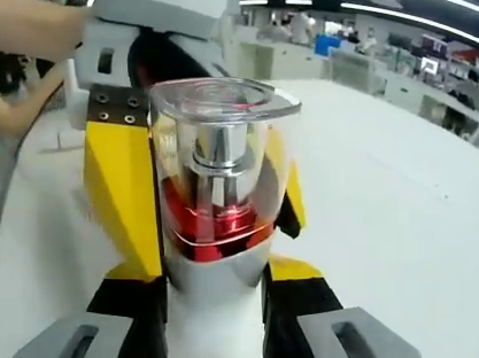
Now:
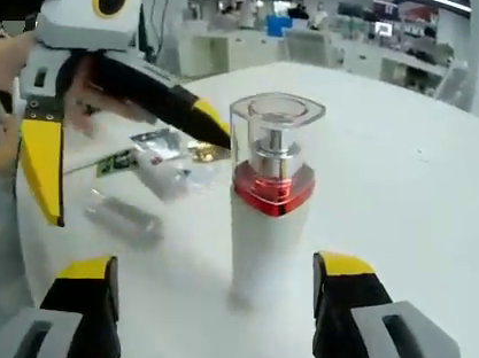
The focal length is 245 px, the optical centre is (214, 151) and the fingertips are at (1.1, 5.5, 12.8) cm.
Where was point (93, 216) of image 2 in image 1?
[78, 199]
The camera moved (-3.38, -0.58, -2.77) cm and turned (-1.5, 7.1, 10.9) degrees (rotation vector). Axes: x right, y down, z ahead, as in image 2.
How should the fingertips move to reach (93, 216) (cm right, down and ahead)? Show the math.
Same point in image 1: (78, 199)
Lens distortion: noticeable, but triangulation still works here
Corrected for the turn = (78, 199) rotated by (1.5, -7.1, -10.9) degrees = (49, 226)
Shift in x = 49 - 93 = -44 px
Pixels from centre = 49 - 214 = -165 px
Depth = (focal length * move right - pixels from centre * move ahead) / shift = (245 * (-3.38) - (-165) * (-2.77)) / (-44) = (-828.1 - 457.05) / (-44) = -1285.15 / (-44) = 29.2 cm
Right of the camera: about -16.4 cm
Down from the camera: about 8.7 cm
From the fingertips = (right, down, depth) - fingertips = (-16.4, 8.7, 29.2) - (1.1, 5.5, 12.8) = (-17.5, 3.2, 16.4) cm
Between the fingers? no
